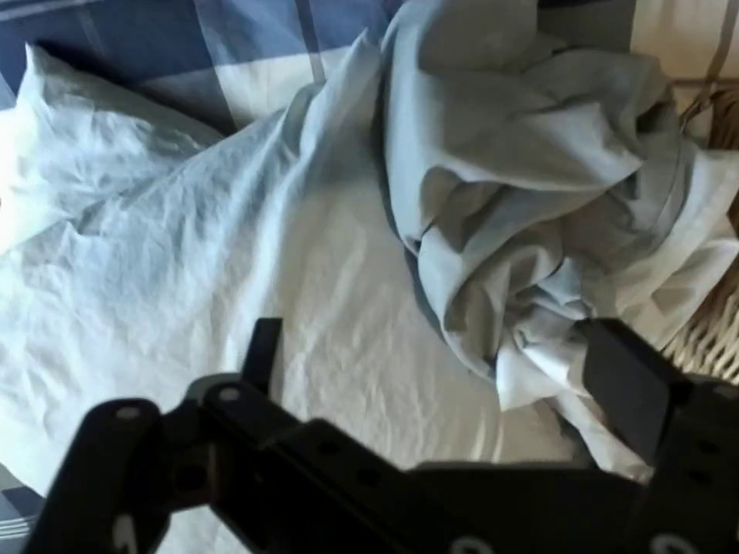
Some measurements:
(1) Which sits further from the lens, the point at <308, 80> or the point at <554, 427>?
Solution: The point at <554, 427>
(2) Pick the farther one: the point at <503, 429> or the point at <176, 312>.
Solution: The point at <503, 429>
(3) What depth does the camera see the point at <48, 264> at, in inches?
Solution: About 14.4 inches
